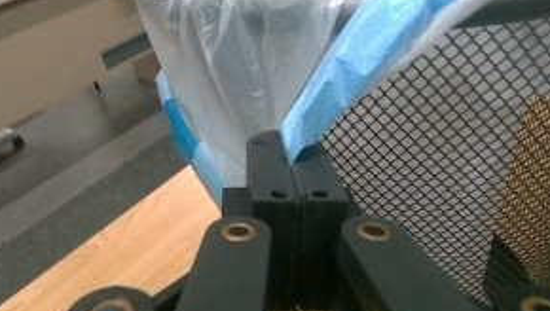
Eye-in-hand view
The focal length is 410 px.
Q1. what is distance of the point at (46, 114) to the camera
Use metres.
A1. Around 1.96 metres.

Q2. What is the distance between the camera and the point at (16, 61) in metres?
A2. Around 1.21 metres.

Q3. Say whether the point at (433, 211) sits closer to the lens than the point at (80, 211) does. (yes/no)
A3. Yes.

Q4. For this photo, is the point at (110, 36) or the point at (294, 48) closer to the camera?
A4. The point at (294, 48).

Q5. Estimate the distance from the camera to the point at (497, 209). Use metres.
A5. Around 0.17 metres.

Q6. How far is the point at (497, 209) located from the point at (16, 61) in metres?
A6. Around 1.41 metres.

